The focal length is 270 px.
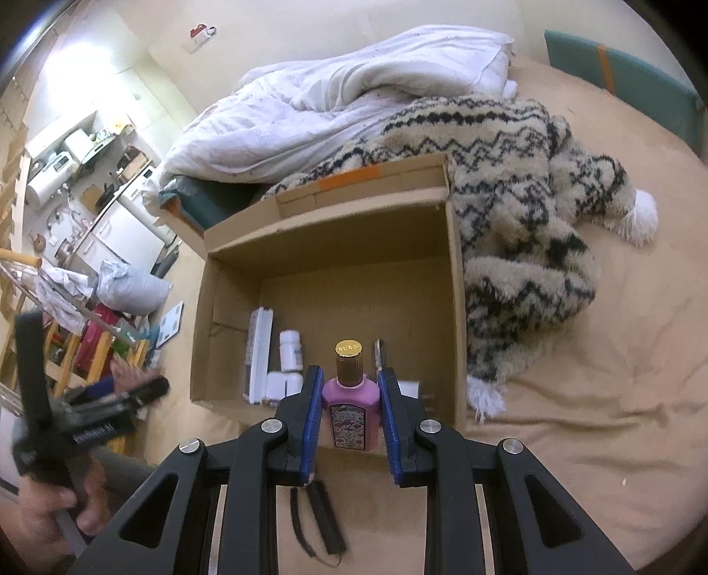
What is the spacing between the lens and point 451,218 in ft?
0.59

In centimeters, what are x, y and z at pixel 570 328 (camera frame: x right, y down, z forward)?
(23.2, 2.3, 22.0)

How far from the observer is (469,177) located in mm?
312

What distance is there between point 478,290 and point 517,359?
0.260ft

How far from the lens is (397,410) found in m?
0.09

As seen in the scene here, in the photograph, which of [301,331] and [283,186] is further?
[283,186]

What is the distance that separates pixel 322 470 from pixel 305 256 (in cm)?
24.2

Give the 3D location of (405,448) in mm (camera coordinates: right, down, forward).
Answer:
(16, 41, 70)

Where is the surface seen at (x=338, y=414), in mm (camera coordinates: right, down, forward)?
(-6, 45, 109)

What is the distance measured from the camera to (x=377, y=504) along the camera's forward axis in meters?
0.22

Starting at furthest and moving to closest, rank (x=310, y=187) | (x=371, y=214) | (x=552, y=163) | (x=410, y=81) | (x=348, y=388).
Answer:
1. (x=410, y=81)
2. (x=310, y=187)
3. (x=552, y=163)
4. (x=371, y=214)
5. (x=348, y=388)

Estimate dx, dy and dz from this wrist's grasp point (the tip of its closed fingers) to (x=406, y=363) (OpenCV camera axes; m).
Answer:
(0.055, 0.022, 0.144)

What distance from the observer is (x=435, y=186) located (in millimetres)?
337

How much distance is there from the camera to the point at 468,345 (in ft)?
0.80

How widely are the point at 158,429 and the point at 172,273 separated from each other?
53.66 inches

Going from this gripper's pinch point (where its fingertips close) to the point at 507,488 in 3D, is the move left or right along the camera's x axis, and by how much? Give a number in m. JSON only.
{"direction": "right", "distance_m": 0.038}

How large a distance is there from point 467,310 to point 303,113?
720 mm

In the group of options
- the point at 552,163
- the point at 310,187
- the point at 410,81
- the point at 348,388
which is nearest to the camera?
the point at 348,388

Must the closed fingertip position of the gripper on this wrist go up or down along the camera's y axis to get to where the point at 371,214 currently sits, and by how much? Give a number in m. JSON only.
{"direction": "up", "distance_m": 0.113}

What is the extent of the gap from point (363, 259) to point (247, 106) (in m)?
0.73

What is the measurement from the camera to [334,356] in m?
0.31

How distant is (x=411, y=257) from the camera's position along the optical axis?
29.4 cm

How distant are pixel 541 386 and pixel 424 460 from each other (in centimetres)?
22.1

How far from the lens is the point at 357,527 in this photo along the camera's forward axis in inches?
8.17

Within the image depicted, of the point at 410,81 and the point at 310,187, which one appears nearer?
the point at 310,187

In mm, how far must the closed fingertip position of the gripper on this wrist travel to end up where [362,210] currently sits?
144

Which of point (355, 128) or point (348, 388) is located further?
point (355, 128)
